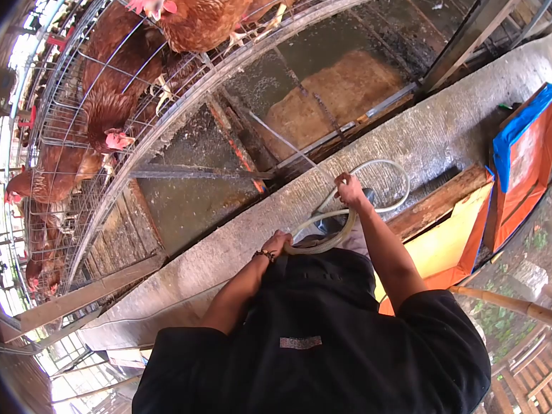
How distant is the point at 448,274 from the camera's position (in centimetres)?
147.1

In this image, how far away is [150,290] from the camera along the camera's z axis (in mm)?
1831

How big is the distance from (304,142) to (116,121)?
1.519 meters

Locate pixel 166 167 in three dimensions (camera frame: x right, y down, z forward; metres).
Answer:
(-0.340, -0.119, 0.609)

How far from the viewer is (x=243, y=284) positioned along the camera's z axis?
44.9 cm

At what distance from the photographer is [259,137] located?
5.441 feet

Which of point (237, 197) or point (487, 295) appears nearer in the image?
point (487, 295)

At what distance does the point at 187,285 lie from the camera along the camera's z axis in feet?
5.619

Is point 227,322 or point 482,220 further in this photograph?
point 482,220

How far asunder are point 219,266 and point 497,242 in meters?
2.418

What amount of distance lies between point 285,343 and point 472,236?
5.383ft

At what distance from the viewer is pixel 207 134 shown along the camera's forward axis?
63.77 inches

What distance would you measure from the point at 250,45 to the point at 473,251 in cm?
190.2

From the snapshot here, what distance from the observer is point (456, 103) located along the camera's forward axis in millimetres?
952

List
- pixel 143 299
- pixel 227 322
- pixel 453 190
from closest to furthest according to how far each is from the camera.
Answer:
pixel 227 322 → pixel 453 190 → pixel 143 299

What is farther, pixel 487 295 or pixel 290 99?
pixel 290 99

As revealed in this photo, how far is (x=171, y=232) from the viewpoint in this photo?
186.0cm

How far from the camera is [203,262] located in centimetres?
161.1

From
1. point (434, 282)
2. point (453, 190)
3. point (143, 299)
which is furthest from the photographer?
point (143, 299)

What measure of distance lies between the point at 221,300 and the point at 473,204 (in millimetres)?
1294

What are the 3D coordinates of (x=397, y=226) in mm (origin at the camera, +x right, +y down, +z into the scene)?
(608, 103, 976)

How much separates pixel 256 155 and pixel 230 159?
0.300m

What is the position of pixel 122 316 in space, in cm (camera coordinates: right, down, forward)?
(-213.0, 149.0, 215.5)
